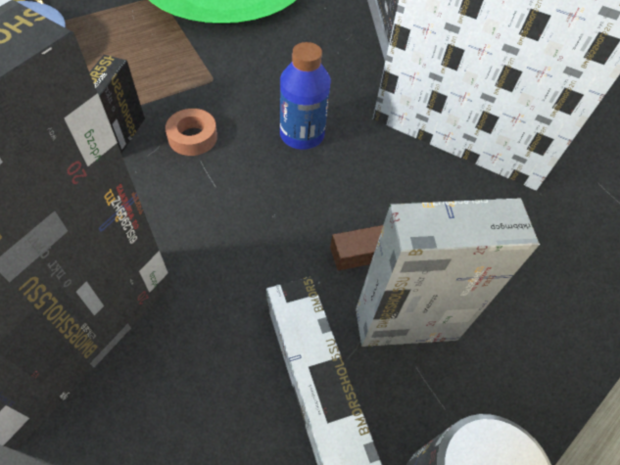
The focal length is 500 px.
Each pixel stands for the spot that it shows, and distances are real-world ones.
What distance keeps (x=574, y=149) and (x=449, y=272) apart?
1.222 feet

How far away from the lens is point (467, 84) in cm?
52.3

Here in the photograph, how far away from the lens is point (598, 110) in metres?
0.657

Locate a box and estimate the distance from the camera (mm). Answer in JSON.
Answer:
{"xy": [12, 223], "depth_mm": 276}

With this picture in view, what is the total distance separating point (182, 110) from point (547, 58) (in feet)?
1.281

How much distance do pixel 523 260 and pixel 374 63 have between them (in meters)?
0.428

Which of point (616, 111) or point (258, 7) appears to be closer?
point (616, 111)

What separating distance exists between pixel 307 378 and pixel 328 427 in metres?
0.042

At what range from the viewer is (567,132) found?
50.5cm

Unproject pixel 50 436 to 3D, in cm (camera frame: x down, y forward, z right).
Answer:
(17.0, 40.3, -21.6)

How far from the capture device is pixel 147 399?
0.424 meters

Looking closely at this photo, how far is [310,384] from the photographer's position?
40.4 centimetres

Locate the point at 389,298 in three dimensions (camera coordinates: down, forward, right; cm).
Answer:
(5.0, 37.6, 6.0)

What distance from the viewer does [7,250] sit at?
283 millimetres

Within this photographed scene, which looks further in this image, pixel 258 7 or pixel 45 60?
pixel 258 7

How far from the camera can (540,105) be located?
49.8cm

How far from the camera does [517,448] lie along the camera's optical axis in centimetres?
31.6
